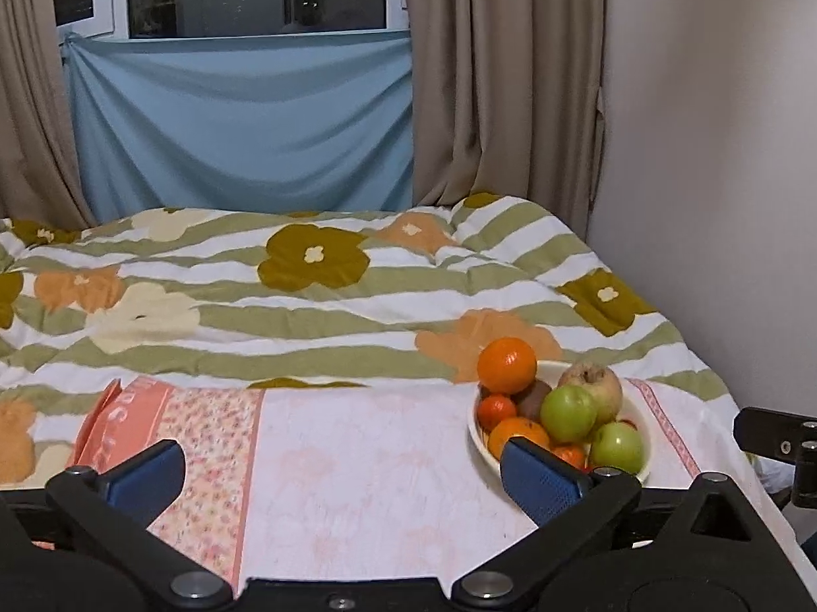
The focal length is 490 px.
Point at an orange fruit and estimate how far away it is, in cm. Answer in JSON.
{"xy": [509, 360], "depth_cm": 46.8}
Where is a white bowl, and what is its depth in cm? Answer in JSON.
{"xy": [549, 372], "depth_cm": 52.1}
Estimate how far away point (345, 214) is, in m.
1.51
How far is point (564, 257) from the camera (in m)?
1.17
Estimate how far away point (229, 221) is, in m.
1.29
